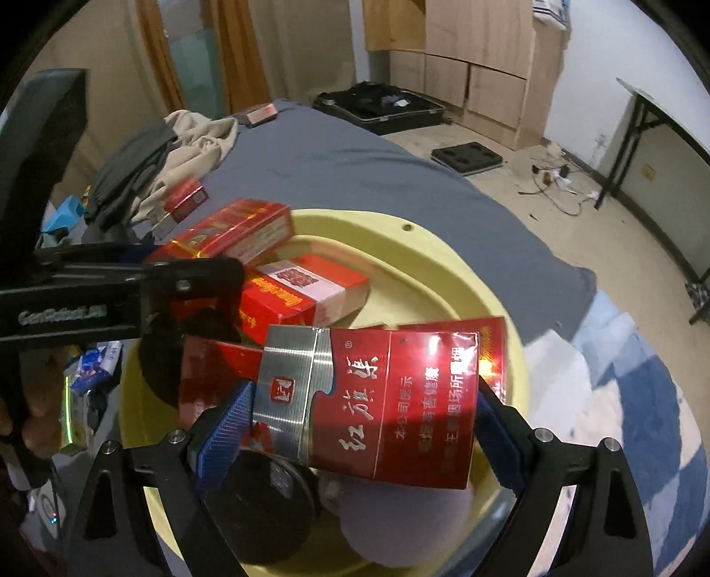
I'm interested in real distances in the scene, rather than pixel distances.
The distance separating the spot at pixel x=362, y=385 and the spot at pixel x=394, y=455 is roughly 1.1 inches.
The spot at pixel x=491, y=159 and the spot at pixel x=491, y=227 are 45.9 inches apart.
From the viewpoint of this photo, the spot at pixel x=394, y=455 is 3.4 inches away.
